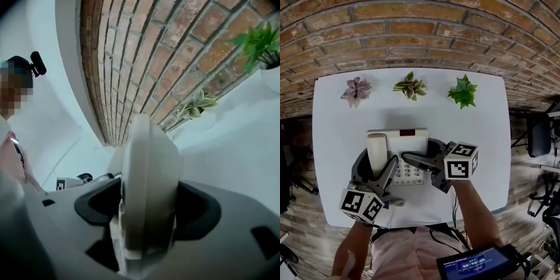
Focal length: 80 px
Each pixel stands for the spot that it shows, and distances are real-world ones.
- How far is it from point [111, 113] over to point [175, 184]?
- 68.8 centimetres.
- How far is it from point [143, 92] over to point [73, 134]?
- 244.2 centimetres.
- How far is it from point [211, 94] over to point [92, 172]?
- 231.7 centimetres.
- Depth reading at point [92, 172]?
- 179.8 centimetres.
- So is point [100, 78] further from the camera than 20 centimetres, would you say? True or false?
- True.
